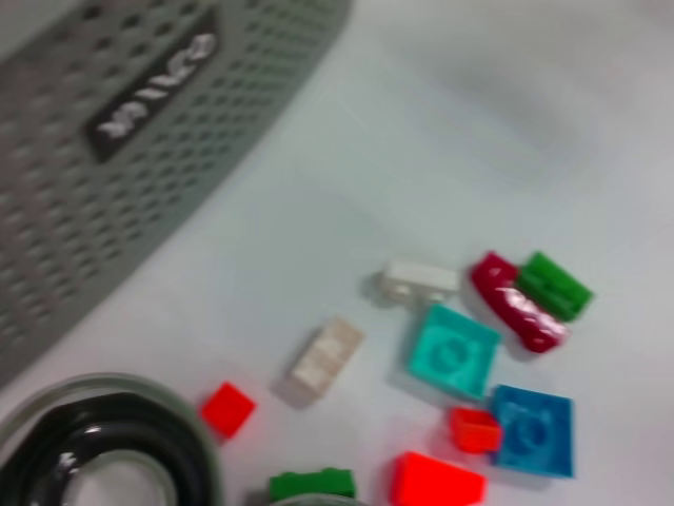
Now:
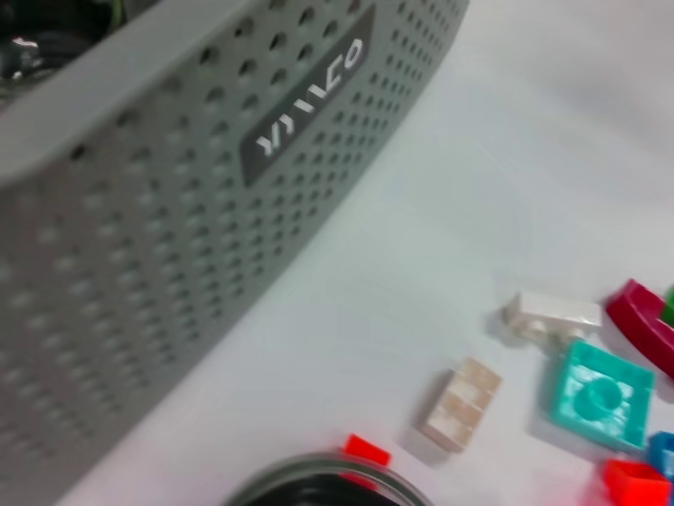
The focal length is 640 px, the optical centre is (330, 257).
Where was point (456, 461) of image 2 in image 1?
[320, 405]
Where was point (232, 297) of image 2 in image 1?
[106, 260]
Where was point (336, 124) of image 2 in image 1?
[199, 106]
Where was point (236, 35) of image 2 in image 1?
[55, 41]
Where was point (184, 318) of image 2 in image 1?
[55, 278]
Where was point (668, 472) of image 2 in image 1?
[503, 420]
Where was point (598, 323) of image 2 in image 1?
[456, 288]
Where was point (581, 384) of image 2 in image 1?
[435, 342]
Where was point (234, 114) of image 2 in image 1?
[68, 105]
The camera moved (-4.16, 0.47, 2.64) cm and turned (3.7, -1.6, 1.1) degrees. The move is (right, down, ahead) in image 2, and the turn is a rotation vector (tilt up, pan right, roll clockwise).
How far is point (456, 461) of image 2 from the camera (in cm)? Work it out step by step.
Match in image 1: (320, 405)
Lens distortion: small
Corrected for the turn = (320, 405) rotated by (-3.7, 1.6, -1.1) degrees = (341, 449)
Disparity in x = 341 - 456 = -115 px
Pixels from centre = 341 - 330 = 11 px
Depth = (focal length * move right - pixels from centre * move ahead) / disparity = (640 * (-4.16) - 11 * 2.64) / (-115) = (-2662.4 - 29.04) / (-115) = -2691.44 / (-115) = 23.4 cm
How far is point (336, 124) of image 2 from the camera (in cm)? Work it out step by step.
Match in image 1: (199, 106)
Lens distortion: small
Corrected for the turn = (199, 106) rotated by (-3.7, 1.6, -1.1) degrees = (217, 152)
Disparity in x = 217 - 336 = -119 px
Pixels from centre = 217 - 330 = -113 px
Depth = (focal length * move right - pixels from centre * move ahead) / disparity = (640 * (-4.16) - (-113) * 2.64) / (-119) = (-2662.4 - (-298.32)) / (-119) = -2364.08 / (-119) = 19.9 cm
